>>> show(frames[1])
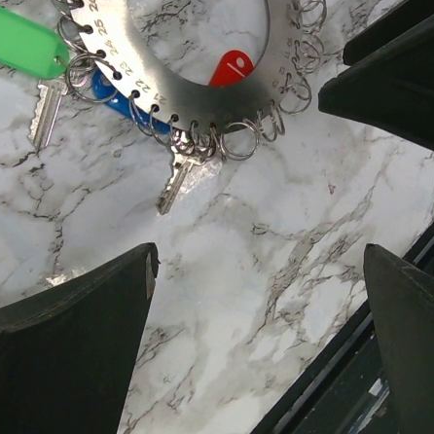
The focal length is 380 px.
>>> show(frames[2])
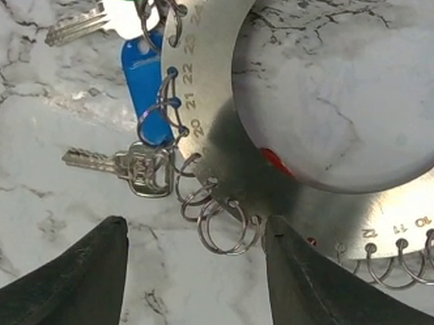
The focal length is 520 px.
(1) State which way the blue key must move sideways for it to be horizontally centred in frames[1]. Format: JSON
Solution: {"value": "right"}
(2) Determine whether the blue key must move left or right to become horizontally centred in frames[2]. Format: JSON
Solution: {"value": "right"}
